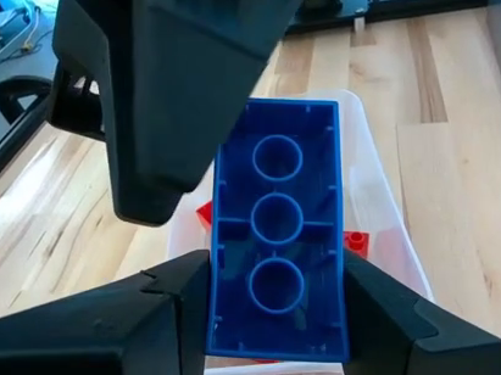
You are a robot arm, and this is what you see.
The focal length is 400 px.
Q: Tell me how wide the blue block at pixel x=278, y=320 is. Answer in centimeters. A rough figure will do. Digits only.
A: 3
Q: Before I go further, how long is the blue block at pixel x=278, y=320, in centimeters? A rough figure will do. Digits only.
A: 7
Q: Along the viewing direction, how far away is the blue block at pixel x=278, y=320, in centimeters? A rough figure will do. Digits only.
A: 10
